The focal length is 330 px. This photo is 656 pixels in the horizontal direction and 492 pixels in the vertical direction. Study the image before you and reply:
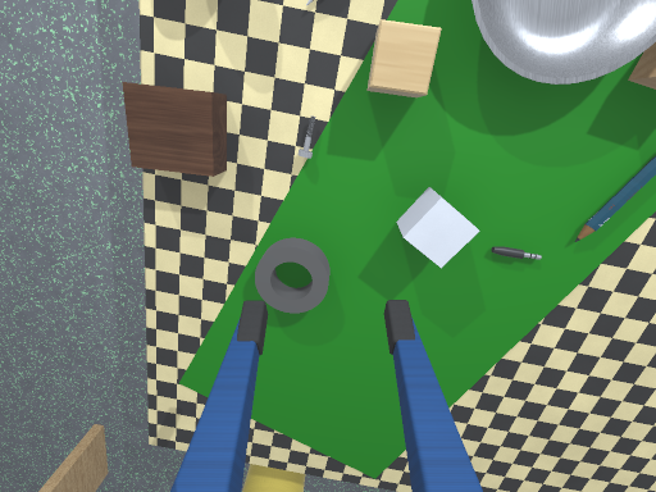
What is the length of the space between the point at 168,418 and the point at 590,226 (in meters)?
0.409

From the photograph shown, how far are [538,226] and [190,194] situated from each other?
0.849 ft

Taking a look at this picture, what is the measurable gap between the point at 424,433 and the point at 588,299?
249mm

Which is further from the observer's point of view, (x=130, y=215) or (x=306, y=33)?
(x=130, y=215)

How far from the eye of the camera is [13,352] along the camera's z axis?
1483 mm

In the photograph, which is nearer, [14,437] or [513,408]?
[513,408]

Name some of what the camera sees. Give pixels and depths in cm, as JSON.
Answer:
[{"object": "block", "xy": [176, 128], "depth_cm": 20.9}, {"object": "cube", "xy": [436, 227], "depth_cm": 21.2}, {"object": "bolt", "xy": [308, 140], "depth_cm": 22.4}, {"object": "plug", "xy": [514, 253], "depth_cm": 24.4}]

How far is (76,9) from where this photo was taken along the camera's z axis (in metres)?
0.978

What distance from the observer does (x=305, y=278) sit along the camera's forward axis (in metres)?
0.270

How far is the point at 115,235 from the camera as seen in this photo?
123.8 cm

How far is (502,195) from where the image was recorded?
236 mm

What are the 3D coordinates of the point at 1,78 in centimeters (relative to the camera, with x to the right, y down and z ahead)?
(-104.1, -53.4, 106.1)

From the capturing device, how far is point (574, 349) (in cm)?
28.0

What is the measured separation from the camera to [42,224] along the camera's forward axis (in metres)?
1.241

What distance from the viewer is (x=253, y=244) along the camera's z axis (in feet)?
0.862

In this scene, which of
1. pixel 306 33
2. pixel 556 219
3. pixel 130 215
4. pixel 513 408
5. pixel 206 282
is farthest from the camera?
pixel 130 215

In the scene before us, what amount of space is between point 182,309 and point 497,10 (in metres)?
0.310

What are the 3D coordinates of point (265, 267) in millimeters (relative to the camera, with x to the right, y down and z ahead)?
(-46, 16, 247)
